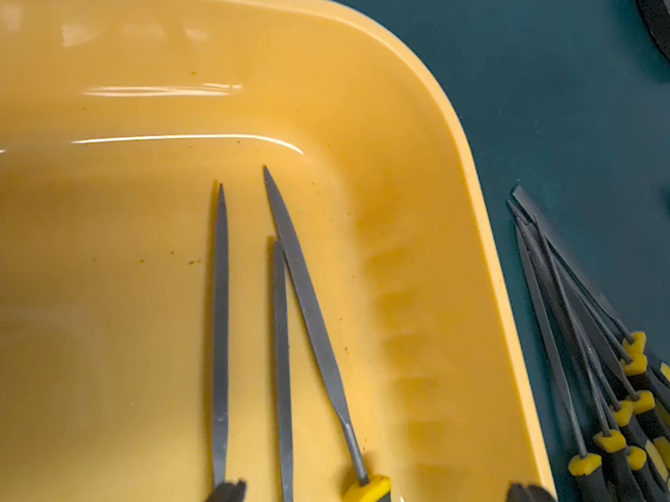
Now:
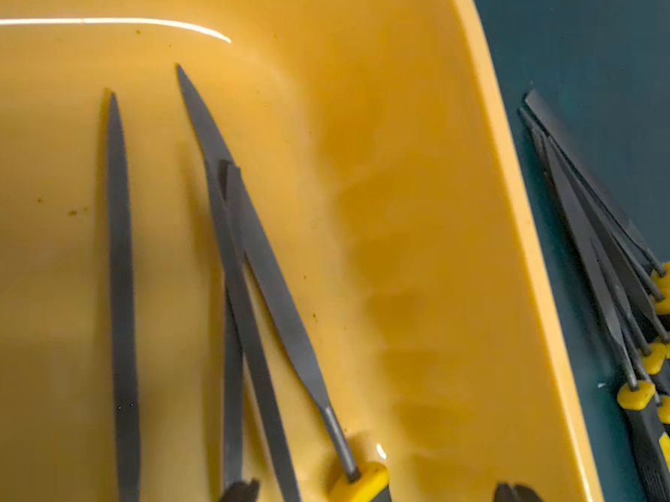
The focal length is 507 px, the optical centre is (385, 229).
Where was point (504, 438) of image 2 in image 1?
[484, 440]
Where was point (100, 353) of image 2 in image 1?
[201, 362]
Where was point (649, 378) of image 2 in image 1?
[619, 430]
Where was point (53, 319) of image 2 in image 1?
[173, 336]
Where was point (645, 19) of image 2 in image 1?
[617, 130]
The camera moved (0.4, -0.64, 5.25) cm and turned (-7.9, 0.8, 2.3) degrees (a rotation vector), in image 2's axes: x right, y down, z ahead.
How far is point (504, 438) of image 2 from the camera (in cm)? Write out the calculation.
In image 1: (484, 440)
Lens distortion: small, but non-square pixels can throw off triangulation
Estimated depth ~ 11.8 cm
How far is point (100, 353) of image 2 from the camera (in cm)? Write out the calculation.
In image 1: (201, 362)
Lens distortion: small, but non-square pixels can throw off triangulation
Estimated depth ~ 11.5 cm
